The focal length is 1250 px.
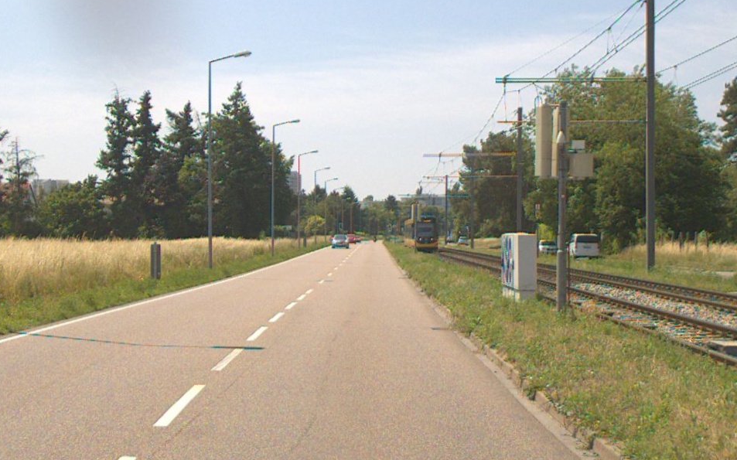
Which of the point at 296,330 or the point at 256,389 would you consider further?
the point at 296,330

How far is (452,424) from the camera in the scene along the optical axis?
34.7ft

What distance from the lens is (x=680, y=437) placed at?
8650 mm

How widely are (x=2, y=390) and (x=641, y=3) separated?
1661 inches

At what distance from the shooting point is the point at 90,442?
9323 mm

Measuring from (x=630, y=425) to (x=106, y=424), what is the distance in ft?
14.0

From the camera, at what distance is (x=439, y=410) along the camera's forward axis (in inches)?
456

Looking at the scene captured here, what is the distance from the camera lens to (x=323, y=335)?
800 inches

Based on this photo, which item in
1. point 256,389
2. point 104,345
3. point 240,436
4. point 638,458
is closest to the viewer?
point 638,458

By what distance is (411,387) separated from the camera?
13339 mm

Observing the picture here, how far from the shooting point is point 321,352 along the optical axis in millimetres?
17269

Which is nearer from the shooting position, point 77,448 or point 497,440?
point 77,448

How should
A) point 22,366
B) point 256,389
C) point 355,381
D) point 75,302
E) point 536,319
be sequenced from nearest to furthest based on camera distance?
point 256,389 < point 355,381 < point 22,366 < point 536,319 < point 75,302

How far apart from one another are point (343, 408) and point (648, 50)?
4168 cm

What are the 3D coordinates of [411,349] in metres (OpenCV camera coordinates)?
(0.63, 1.65, 18.18)

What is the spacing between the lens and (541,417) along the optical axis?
11.3 metres

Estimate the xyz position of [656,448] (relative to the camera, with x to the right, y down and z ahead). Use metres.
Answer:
(1.92, 1.38, 8.33)

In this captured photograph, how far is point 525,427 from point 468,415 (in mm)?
900

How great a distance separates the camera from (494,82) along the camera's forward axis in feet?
166

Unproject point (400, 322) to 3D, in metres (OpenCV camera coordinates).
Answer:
(0.61, 1.69, 23.89)

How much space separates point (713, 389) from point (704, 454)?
2445 millimetres

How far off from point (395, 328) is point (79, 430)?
41.8 ft
